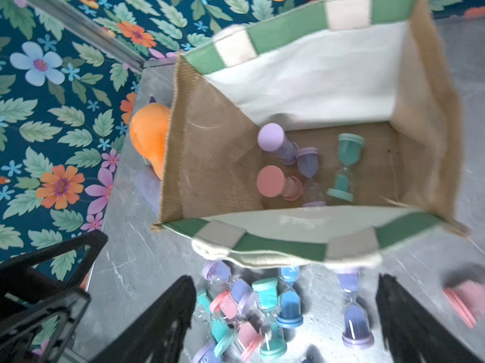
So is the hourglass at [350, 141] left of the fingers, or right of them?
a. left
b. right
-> b
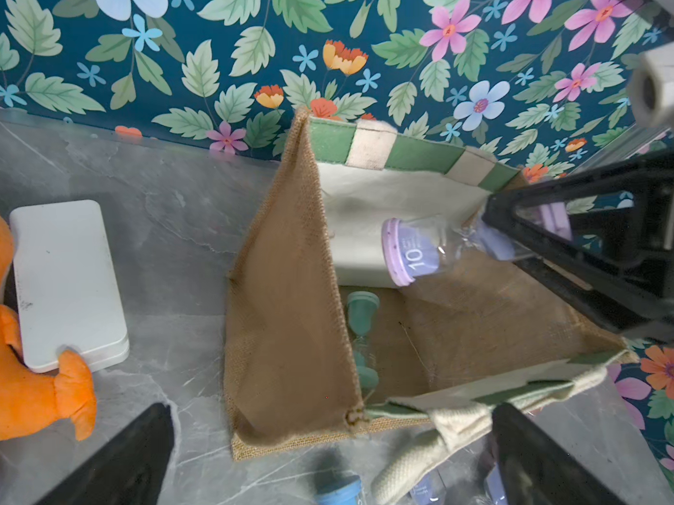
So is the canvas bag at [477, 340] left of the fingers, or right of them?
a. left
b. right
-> b
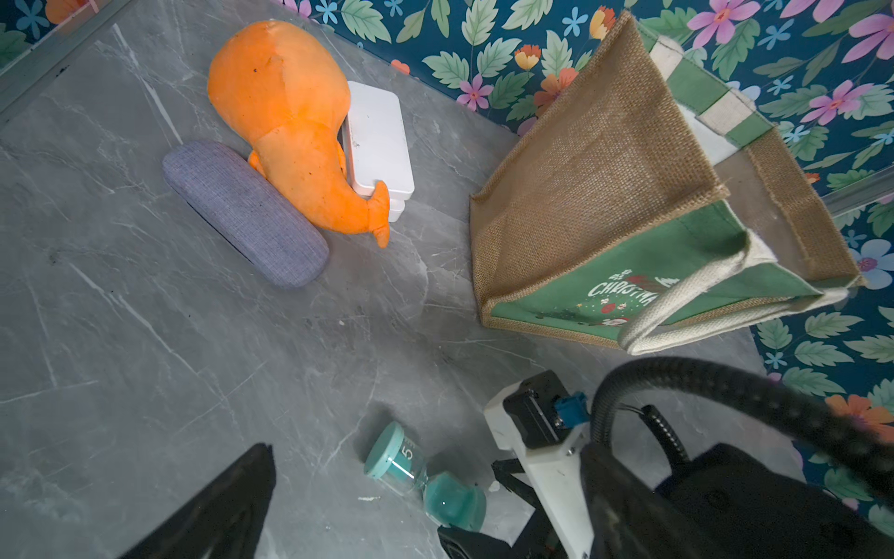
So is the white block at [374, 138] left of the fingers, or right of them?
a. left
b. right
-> a
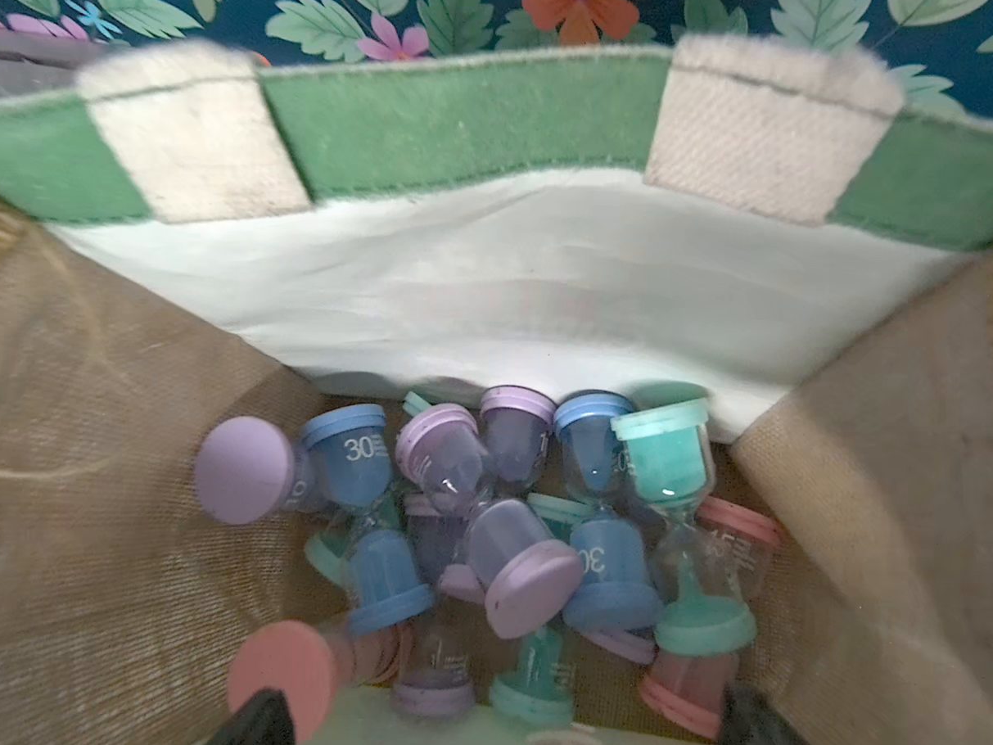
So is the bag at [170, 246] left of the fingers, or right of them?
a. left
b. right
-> a
